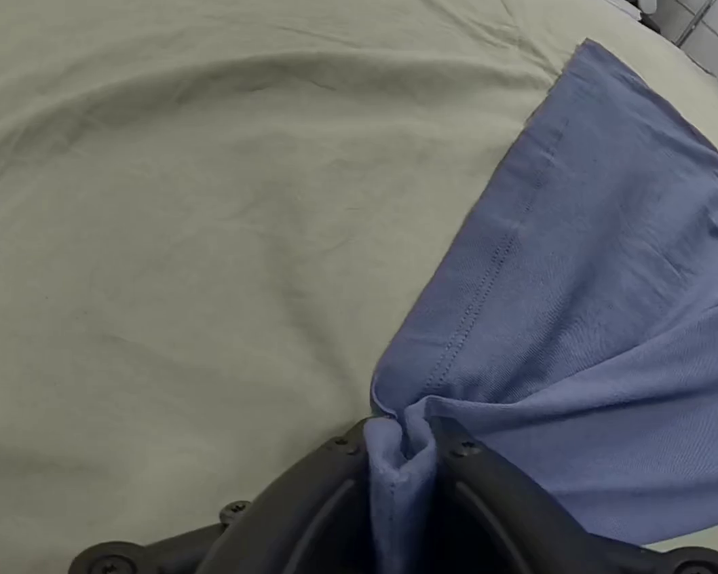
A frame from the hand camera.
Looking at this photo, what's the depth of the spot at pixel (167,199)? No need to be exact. Roughly 12 centimeters.
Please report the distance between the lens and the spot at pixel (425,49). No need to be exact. 21 centimeters from the camera.
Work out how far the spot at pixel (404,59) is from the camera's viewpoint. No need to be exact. Around 19 centimeters.
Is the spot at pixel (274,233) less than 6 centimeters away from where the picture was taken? No
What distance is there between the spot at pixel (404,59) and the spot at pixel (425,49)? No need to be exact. Close to 3 centimeters.
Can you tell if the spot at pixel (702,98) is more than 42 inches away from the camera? No
